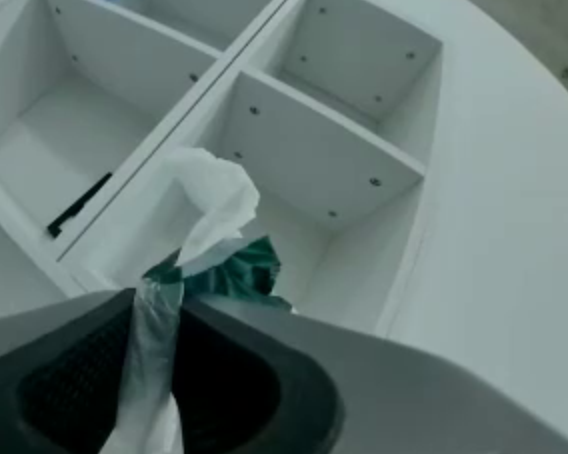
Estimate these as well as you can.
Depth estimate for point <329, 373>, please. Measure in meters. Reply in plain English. Along the camera's viewing axis, point <329, 373> is 0.071 m out.
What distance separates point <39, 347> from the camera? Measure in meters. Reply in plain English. Along the camera's viewing axis, point <39, 347> is 0.056 m out.
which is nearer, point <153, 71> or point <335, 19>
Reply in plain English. Comparing point <153, 71> with point <335, 19>, the nearer to the camera is point <153, 71>.
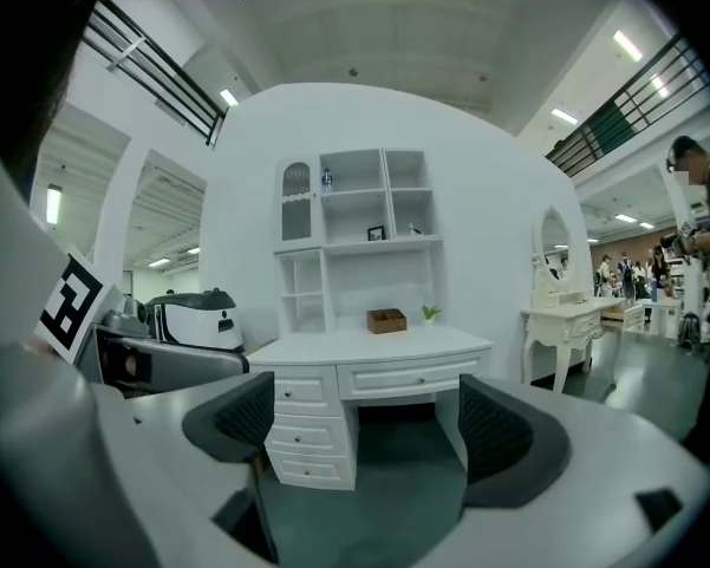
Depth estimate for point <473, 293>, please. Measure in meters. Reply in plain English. Along the camera's viewing axis, point <473, 293> is 1.120 m out.
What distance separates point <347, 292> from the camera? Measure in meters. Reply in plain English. Along the camera's viewing axis, point <347, 292> is 1.209 m out.
